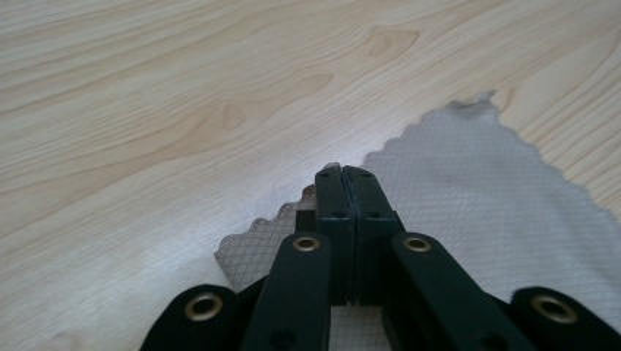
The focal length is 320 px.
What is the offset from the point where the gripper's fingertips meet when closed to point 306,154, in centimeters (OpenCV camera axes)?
(-1.1, -1.8, 3.6)

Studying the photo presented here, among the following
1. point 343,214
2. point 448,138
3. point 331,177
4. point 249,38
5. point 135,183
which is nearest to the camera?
point 343,214

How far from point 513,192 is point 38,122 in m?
0.224

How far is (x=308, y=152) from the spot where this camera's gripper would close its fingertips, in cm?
4.2

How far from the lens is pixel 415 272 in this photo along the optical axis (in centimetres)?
6.4

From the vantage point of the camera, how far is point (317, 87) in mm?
169

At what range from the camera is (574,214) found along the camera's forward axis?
0.479ft

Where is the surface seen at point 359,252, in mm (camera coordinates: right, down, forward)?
(12, 19, 81)

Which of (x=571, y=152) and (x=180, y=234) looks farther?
(x=571, y=152)

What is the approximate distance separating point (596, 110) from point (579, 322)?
17.8 cm

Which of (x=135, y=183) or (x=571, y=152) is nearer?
(x=135, y=183)

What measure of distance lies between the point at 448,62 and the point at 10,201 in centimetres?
22.5

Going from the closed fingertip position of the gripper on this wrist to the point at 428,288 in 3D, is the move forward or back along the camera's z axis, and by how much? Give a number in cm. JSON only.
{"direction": "back", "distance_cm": 5.4}

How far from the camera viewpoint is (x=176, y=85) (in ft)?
0.533

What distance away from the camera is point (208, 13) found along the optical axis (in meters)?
0.188

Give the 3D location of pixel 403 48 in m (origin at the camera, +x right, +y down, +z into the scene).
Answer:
(0.055, -0.075, 0.187)

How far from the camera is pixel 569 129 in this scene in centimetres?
16.9

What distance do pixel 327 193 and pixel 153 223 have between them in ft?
0.261

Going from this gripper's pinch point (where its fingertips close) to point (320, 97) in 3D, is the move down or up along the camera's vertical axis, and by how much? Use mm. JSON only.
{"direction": "up", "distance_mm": 48}

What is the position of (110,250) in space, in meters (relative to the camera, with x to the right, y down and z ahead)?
(-0.078, 0.029, 0.124)

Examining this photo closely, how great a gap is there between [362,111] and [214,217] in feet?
0.292

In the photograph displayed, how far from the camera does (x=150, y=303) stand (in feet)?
0.382

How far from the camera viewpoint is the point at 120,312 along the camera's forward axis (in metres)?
0.114

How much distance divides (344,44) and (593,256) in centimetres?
15.9

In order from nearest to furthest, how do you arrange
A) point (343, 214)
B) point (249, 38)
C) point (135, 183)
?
1. point (343, 214)
2. point (135, 183)
3. point (249, 38)

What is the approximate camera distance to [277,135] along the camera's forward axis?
6.04 inches

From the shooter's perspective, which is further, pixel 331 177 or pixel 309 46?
pixel 309 46
